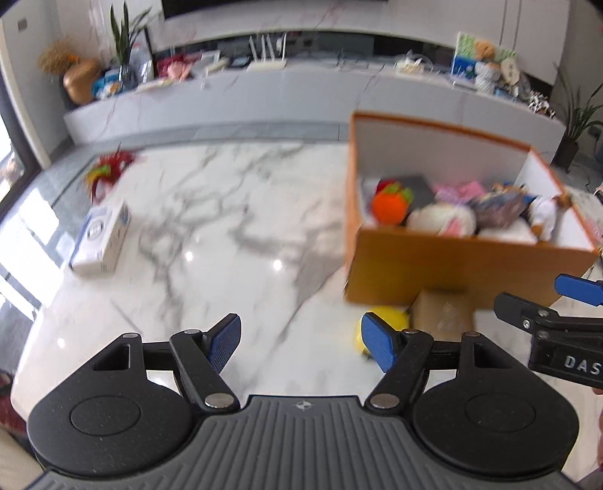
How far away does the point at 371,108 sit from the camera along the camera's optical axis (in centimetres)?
126.4

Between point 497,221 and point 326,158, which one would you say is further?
point 326,158

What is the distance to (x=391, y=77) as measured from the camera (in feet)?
3.648

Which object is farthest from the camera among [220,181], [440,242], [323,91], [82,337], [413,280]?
[323,91]

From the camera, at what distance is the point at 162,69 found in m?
1.291

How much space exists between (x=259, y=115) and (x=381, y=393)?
1.538 m

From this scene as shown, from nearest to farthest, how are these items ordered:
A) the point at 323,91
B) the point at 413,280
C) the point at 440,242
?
the point at 440,242
the point at 413,280
the point at 323,91

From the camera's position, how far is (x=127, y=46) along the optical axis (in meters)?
1.104

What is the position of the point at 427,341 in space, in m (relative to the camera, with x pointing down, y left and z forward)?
(0.032, -0.045, 0.090)

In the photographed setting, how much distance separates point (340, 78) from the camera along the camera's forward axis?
3.817ft

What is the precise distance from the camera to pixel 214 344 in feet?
0.327

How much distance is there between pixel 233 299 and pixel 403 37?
5.214ft

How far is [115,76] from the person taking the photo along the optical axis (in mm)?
1228

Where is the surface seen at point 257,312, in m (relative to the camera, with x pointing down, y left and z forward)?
(0.063, 0.047, 0.287)

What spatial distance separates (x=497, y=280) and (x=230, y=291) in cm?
28.1

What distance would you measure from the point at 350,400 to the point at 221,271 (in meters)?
0.282

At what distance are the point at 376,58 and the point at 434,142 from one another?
131.5cm

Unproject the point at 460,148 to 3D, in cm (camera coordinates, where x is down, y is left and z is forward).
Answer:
(-14.6, -22.4, 33.5)

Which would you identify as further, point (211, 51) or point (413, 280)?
point (211, 51)

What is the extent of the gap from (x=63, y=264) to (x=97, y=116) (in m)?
1.756

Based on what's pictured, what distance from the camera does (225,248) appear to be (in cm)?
34.2

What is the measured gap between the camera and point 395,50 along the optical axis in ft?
3.959

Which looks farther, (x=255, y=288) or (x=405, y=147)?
(x=405, y=147)
